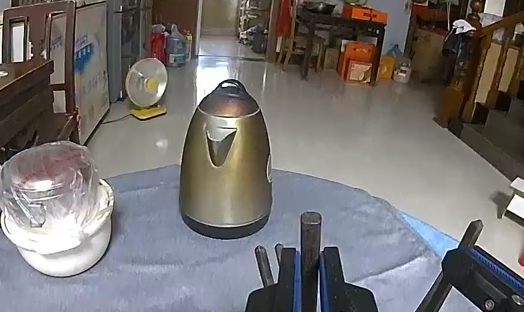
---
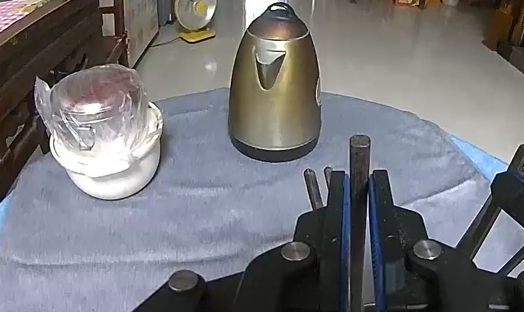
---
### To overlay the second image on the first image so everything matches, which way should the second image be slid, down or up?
Down

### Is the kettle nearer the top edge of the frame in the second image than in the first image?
Yes

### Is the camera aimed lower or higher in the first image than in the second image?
Higher

